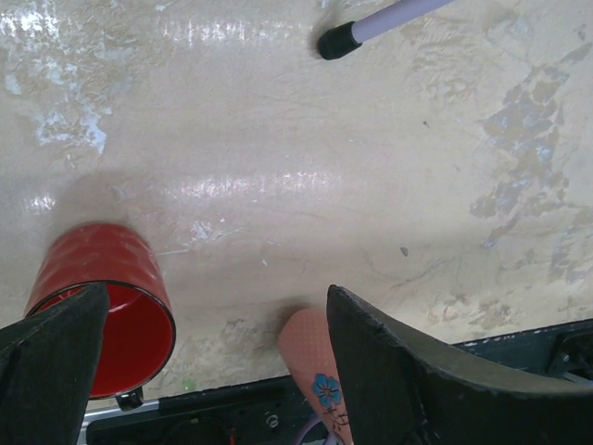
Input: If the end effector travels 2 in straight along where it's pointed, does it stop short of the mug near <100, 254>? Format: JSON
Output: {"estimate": true}
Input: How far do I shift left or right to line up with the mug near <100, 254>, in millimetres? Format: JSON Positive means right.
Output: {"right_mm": -76}
